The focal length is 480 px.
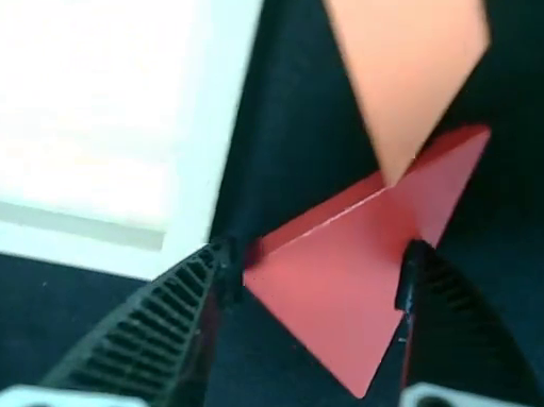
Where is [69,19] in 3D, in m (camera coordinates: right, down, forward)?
(-0.045, -0.041, 0.106)

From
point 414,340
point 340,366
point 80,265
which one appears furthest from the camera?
point 340,366

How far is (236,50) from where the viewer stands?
0.344 feet

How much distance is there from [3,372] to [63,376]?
0.10 metres

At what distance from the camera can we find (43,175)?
12.8cm

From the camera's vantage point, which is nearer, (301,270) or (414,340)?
(414,340)

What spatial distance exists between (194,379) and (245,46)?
0.228ft

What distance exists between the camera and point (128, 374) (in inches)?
3.41

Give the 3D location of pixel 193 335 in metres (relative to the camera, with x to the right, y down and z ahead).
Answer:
(-0.016, 0.026, 0.097)

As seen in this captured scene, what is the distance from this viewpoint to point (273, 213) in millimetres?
135

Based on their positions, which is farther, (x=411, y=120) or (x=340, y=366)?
(x=340, y=366)

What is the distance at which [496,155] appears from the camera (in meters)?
0.12

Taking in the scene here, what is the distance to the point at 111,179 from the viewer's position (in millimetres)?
128

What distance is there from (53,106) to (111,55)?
2.1cm

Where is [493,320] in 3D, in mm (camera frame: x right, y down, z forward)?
(43, 23, 96)

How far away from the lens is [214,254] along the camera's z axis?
0.12 meters

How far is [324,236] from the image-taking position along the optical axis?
0.13 meters

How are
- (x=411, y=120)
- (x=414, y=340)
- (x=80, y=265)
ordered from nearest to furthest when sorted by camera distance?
(x=414, y=340)
(x=411, y=120)
(x=80, y=265)

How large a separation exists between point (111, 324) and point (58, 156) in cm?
5.2

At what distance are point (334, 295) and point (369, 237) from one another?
2.4 cm

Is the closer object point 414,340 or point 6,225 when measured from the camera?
point 414,340

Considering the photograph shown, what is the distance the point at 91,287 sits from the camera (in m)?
0.15
